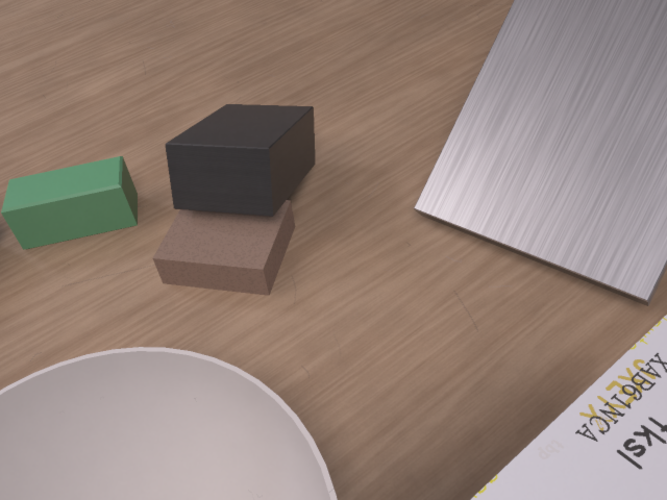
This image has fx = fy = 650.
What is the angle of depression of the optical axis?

45 degrees.

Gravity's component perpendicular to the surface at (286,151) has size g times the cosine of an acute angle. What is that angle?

90 degrees.

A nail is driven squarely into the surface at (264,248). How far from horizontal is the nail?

89 degrees.

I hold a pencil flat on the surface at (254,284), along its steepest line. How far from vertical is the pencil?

0 degrees.

